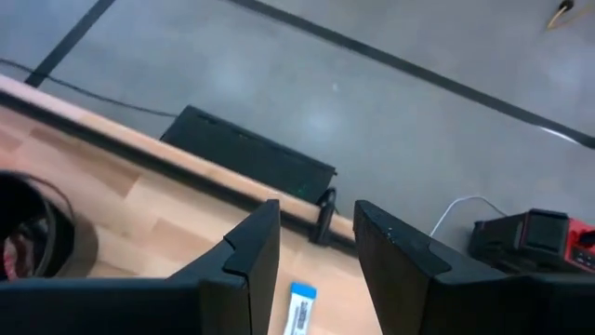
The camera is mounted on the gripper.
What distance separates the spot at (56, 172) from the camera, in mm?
approx. 413 mm
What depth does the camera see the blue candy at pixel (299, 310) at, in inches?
approx. 14.6 in
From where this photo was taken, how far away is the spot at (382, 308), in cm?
approx. 8.1 cm
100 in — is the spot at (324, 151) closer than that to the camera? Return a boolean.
true
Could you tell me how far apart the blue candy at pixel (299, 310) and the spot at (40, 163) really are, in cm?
approx. 40.5 cm
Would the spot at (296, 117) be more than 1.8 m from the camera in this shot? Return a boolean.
false
